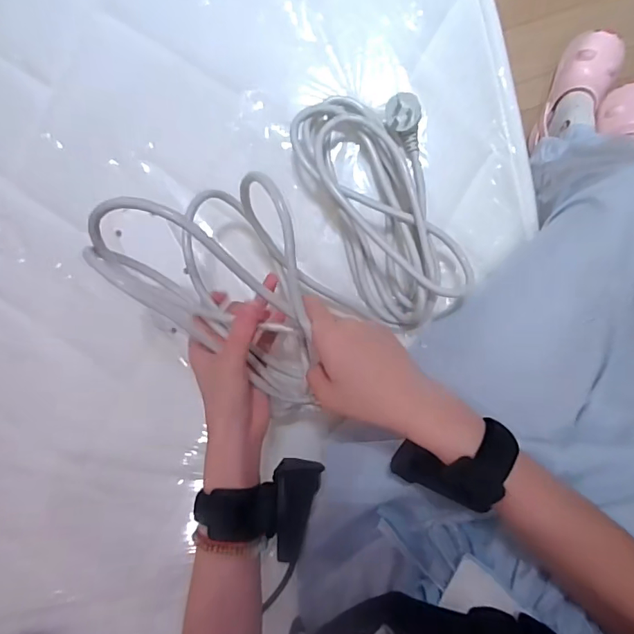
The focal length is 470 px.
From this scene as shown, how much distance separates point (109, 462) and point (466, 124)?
1.657ft

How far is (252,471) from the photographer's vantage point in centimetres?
37.3

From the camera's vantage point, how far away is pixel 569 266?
1.362 feet

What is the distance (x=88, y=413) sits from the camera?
49.8 centimetres

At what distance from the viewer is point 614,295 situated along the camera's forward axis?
409 millimetres

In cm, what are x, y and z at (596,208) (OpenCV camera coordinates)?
(25.0, -9.7, 42.3)

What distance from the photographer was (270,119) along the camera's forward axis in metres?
0.461

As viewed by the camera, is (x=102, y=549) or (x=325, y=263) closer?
(x=325, y=263)

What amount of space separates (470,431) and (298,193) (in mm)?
275

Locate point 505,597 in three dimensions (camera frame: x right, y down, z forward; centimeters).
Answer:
(13.0, 19.4, 32.7)

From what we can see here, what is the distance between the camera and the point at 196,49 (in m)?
0.471

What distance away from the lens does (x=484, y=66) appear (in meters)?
0.458

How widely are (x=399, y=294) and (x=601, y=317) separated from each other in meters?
0.176

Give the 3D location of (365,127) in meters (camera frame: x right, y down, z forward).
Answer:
(0.046, -0.177, 0.443)

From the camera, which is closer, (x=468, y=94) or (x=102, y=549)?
(x=468, y=94)

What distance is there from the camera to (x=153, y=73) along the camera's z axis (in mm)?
478

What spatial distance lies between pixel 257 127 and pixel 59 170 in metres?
0.212

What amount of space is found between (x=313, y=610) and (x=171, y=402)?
246mm

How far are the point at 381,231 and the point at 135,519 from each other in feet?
1.335

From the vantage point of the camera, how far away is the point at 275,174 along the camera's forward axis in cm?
46.4
